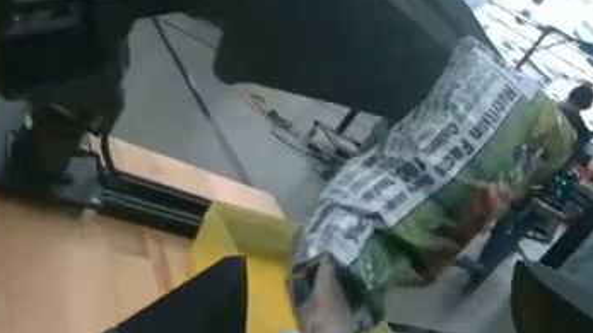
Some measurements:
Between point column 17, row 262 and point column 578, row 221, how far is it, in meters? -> Around 3.937 meters, point to point.
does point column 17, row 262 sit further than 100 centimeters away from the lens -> No
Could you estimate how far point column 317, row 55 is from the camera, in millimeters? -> Estimated at 153 millimeters.
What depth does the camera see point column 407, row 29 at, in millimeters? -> Around 141 millimeters.
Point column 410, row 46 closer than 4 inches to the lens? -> No
